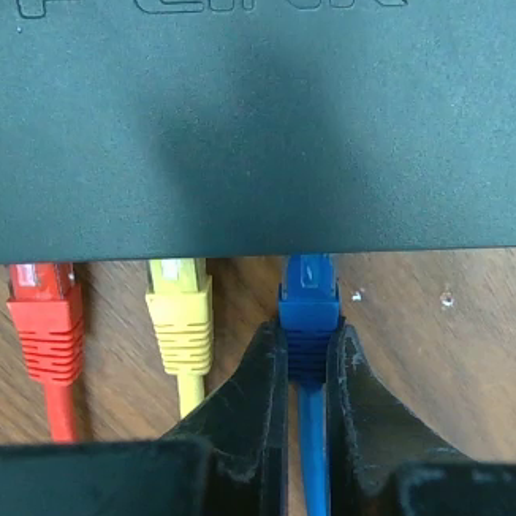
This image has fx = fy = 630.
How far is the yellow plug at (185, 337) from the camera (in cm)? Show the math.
Physical span ≈ 1.2 cm
Endpoints: (157, 339), (212, 337)
Apparent span = sqrt((212 - 157)^2 + (339 - 337)^2) = 55 px
Distance = focal length * physical span / apparent span = 630 * 1.2 / 55 = 13.7 cm
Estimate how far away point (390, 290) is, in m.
0.150
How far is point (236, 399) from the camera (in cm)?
9.6
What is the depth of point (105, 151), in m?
0.108
